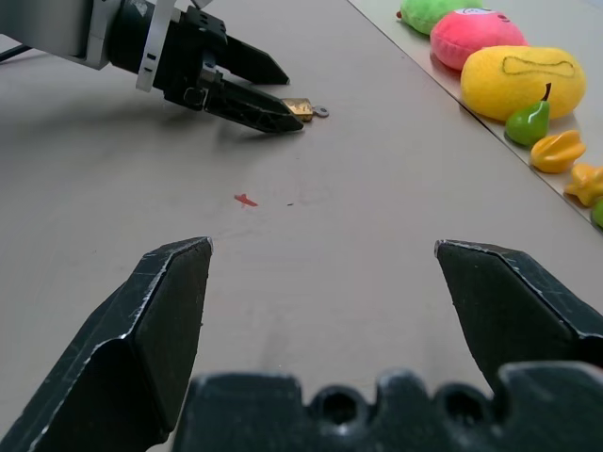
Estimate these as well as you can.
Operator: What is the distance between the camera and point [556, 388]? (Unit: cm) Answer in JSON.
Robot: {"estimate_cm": 5.0}
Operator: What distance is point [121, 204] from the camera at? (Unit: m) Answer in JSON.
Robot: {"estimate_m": 0.227}
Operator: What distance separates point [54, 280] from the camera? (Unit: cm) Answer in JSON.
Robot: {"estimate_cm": 19.0}
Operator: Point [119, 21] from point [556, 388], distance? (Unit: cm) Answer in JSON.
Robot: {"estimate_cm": 28.9}
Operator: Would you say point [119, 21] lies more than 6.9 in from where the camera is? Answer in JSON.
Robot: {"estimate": true}
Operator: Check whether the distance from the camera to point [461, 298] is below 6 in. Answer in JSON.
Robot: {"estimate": true}
